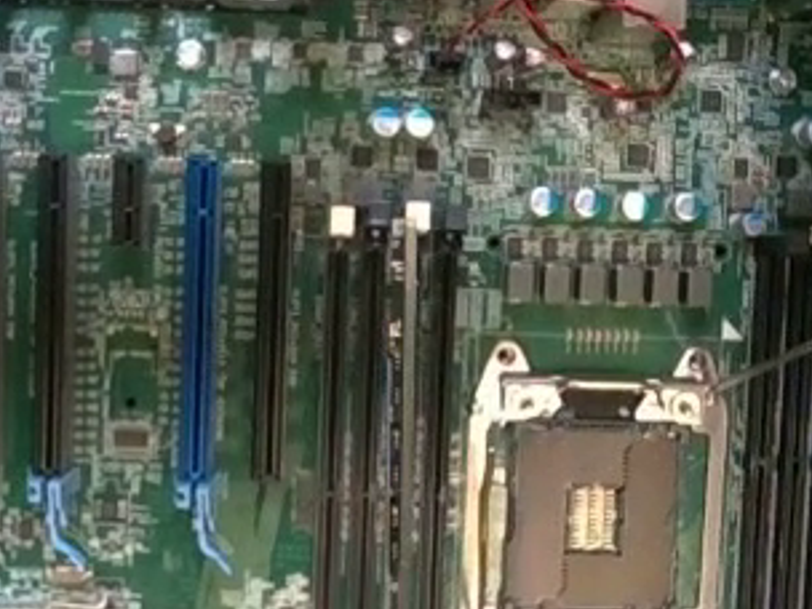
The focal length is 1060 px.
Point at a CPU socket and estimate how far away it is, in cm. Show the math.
Location: (586, 524)
Edge pixels: (466, 520), (719, 531)
Apparent size = √((719 − 466)² + (531 − 520)²) = 253 px
True size ≈ 7.6 cm
Distance from the camera = focal length × true size ÷ apparent size = 1060 × 7.6 ÷ 253 = 31.8 cm
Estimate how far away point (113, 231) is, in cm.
29.2
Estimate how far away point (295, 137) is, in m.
0.303
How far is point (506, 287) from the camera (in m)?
0.302
